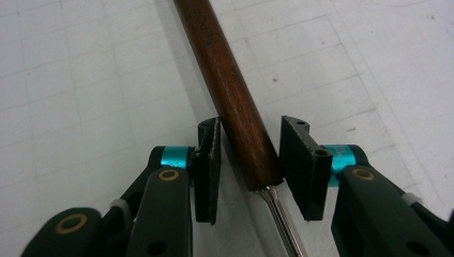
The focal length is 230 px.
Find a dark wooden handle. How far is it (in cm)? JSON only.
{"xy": [254, 151], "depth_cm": 8.5}
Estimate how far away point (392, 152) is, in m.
0.111
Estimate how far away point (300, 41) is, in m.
0.127
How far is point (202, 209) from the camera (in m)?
0.071
